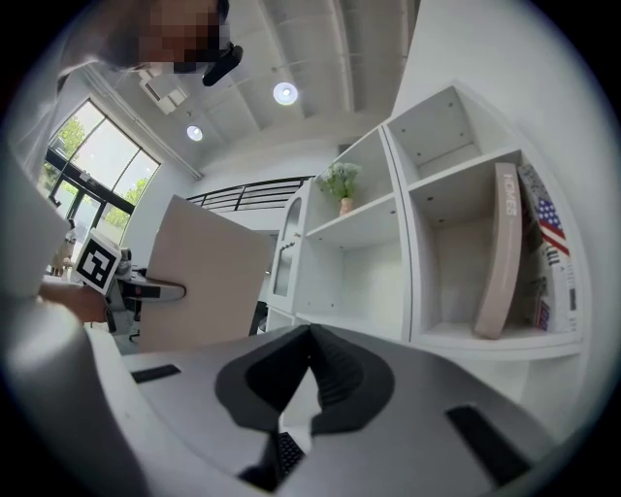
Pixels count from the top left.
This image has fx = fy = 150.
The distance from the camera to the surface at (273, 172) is 300.9cm.
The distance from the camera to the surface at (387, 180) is 57.2cm.
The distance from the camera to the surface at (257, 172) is 318.4cm.
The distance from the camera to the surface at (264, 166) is 315.5cm.
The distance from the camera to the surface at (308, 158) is 279.2cm.
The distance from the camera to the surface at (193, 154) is 385.4cm.
